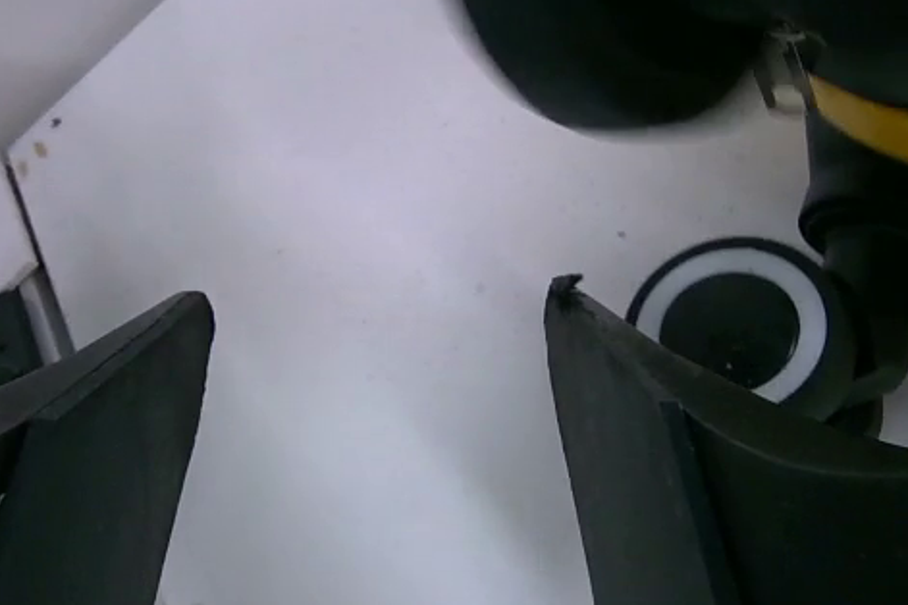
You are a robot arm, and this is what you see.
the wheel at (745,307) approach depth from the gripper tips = 0.7 inches
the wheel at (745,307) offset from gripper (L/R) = right: 3.5 inches
